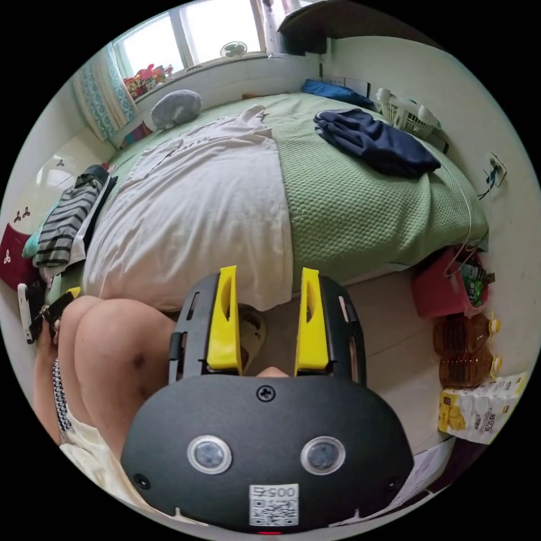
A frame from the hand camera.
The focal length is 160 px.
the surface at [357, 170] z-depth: 24 cm
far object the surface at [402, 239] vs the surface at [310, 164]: the surface at [310, 164]
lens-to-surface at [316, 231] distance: 23 cm
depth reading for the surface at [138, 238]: 24 cm
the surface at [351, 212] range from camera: 22 cm
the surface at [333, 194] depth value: 22 cm
